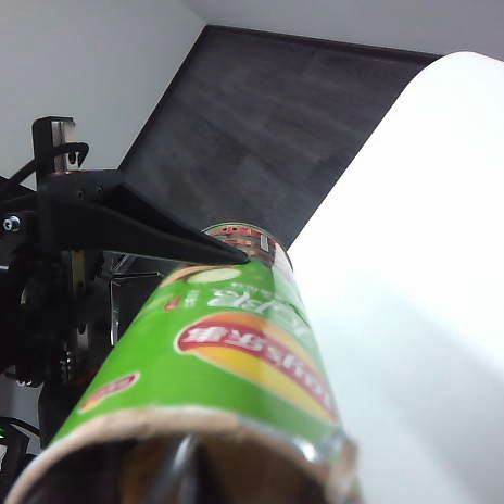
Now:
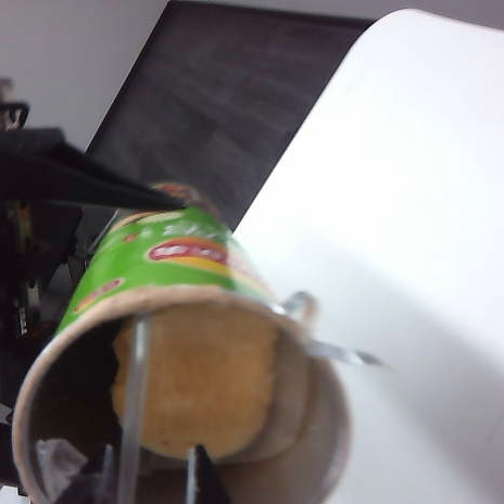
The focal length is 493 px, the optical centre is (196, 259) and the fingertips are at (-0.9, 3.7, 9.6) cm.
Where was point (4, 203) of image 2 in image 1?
[58, 248]
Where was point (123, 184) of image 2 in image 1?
[184, 235]
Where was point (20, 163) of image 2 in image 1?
[78, 212]
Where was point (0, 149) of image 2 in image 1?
[59, 195]
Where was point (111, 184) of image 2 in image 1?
[171, 235]
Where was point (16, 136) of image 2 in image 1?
[76, 180]
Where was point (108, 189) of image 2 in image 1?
[166, 240]
